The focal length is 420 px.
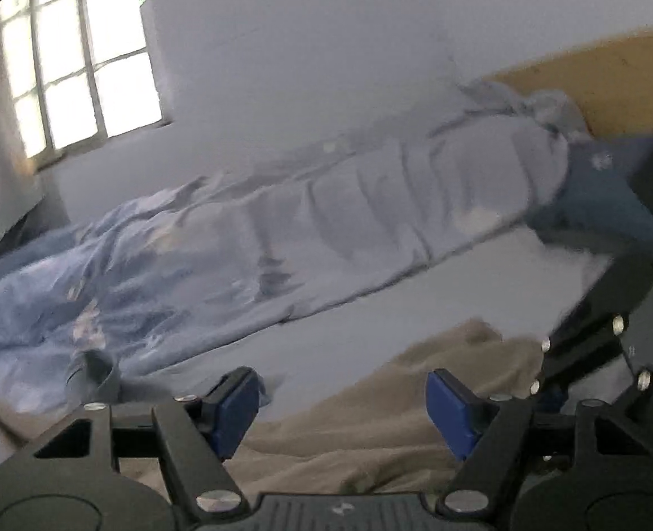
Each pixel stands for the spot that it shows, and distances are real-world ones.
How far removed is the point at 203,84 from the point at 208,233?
700 millimetres

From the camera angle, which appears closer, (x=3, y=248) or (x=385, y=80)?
(x=3, y=248)

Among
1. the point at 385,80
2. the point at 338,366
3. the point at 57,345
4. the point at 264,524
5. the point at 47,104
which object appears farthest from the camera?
the point at 385,80

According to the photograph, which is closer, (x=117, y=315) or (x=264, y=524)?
(x=264, y=524)

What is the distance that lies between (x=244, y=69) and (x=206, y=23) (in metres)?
0.231

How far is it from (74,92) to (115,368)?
128.5cm

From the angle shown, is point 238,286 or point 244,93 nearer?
point 238,286

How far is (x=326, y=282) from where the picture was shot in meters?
0.733

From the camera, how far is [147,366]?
1.840 feet

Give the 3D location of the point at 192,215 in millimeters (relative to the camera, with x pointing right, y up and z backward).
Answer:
(-306, 115, -924)

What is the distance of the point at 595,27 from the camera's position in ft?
2.924

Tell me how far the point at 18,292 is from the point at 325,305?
738mm

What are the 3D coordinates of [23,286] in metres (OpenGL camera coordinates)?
(-0.717, -0.045, -0.809)

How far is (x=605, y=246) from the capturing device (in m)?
0.504

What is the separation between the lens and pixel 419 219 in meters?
0.898

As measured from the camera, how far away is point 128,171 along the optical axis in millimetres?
1235

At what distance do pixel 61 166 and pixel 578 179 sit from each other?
1.496m

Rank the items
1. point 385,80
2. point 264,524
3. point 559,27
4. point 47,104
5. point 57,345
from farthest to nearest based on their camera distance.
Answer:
point 385,80, point 47,104, point 559,27, point 57,345, point 264,524

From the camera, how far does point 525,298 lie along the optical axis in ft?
1.537

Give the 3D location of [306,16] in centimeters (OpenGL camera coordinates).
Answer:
(-8.0, 91.4, -135.5)

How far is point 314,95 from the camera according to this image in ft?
4.586

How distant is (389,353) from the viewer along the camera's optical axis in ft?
1.426

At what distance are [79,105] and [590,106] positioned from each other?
168.2cm
